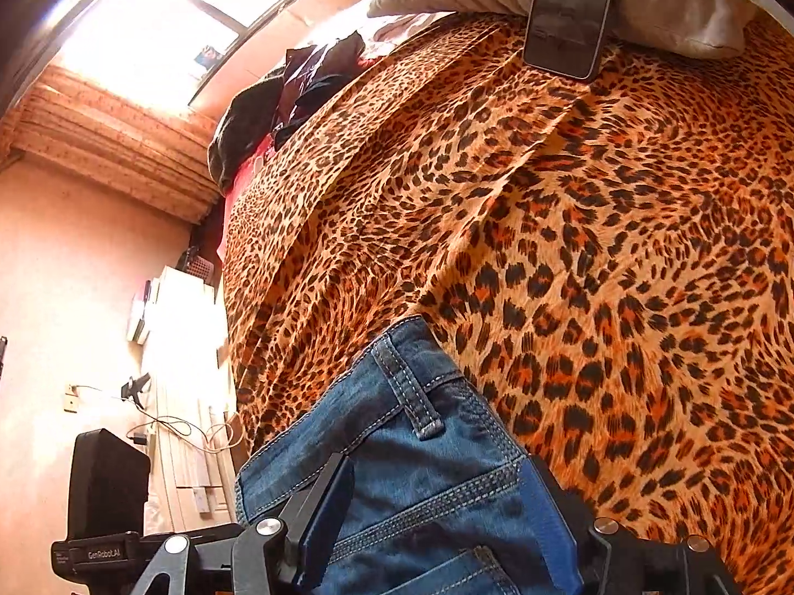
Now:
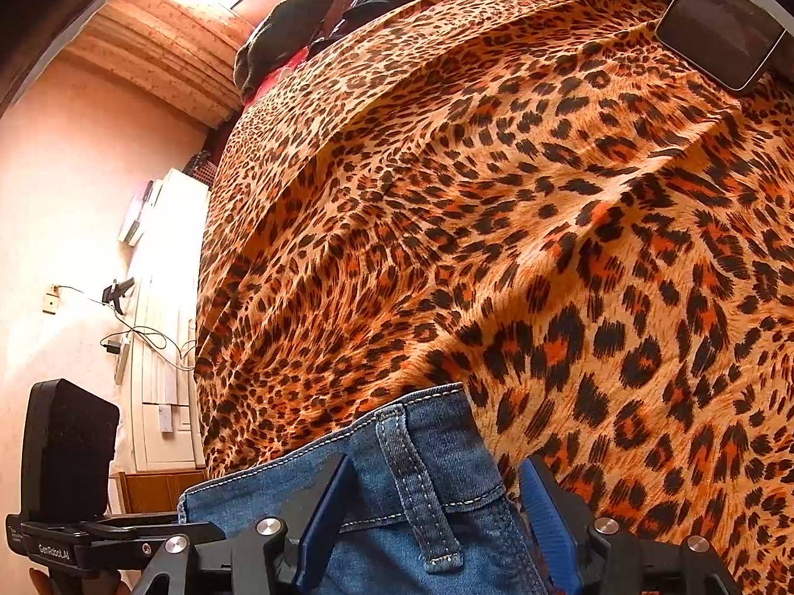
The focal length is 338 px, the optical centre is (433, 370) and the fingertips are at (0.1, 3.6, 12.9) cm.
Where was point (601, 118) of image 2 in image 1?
[486, 143]
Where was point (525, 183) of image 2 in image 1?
[445, 202]
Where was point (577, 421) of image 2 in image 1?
[507, 329]
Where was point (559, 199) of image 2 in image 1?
[467, 204]
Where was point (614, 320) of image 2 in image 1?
[515, 262]
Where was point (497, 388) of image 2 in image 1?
[452, 327]
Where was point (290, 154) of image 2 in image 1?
[286, 225]
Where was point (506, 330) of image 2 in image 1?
[449, 291]
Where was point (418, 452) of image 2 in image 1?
[401, 356]
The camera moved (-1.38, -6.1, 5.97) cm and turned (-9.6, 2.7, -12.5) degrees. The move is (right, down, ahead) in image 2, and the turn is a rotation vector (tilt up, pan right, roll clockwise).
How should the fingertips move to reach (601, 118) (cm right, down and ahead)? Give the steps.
In image 1: (486, 143)
Lens distortion: too large to triangulate
Depth ≈ 11.4 cm
Right of the camera ≈ 8.1 cm
Down from the camera ≈ -12.2 cm
Offset = (right, down, depth) − fingertips = (8.1, -12.2, 11.4) − (0.1, 3.6, 12.9) = (8.0, -15.8, -1.5) cm
Would the fingertips close on that exact spot? no
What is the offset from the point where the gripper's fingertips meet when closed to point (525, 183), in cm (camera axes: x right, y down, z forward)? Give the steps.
In image 1: (445, 202)
Lens distortion: noticeable, but triangulation still works here
Corrected for the turn = (445, 202) rotated by (9.6, -2.7, 12.5) degrees = (476, 131)
Disparity in y = 131 − 183 = -52 px
Pixels from centre = 131 − 370 = -239 px
Depth = (focal length × move down − pixels from centre × move ahead) ÷ disparity = (338 × (-6.1) − (-239) × 5.97) ÷ (-52) = (-2061.8 − (-1426.83)) ÷ (-52) = -634.97 ÷ (-52) = 12.2 cm
Right of the camera ≈ 3.8 cm
Down from the camera ≈ -7.8 cm
Offset = (right, down, depth) − fingertips = (3.8, -7.8, 12.2) − (0.1, 3.6, 12.9) = (3.7, -11.4, -0.7) cm
Would the fingertips close on that exact spot? no
